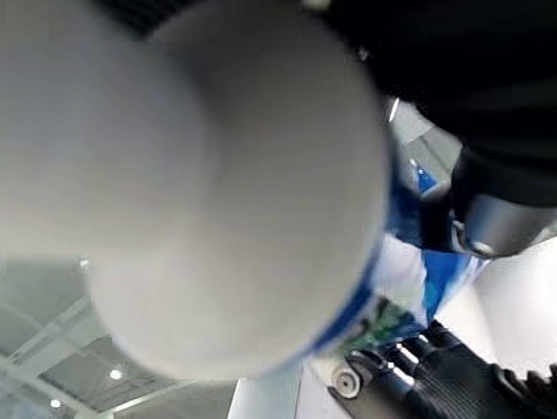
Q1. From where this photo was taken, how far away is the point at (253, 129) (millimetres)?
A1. approximately 61 mm

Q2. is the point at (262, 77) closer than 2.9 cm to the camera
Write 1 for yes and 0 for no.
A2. 0

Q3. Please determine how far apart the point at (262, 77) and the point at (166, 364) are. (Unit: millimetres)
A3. approximately 49 mm

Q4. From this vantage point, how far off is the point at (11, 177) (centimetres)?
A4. approximately 4.2 cm

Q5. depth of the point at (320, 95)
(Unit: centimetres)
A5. approximately 6.2 cm

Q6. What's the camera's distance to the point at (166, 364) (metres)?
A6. approximately 0.067 m

